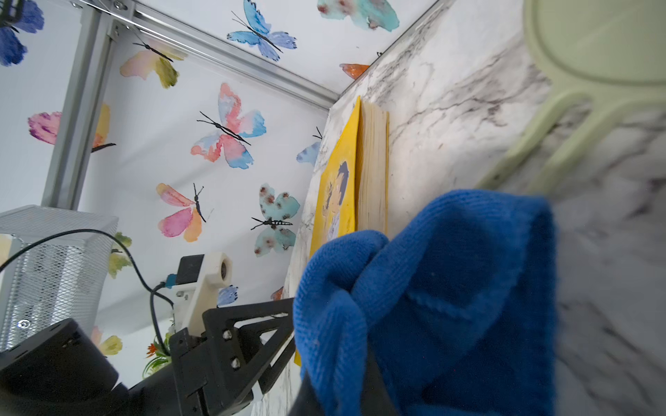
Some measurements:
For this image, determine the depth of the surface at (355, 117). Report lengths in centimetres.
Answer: That's 19.7 cm.
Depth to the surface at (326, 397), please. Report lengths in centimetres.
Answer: It's about 6.2 cm away.
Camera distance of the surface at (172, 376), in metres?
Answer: Around 0.147 m.
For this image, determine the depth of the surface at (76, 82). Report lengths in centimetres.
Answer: Somewhere near 36.2 cm.
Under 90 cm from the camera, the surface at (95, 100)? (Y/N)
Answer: Y.
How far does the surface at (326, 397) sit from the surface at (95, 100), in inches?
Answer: Looks like 21.9 in.
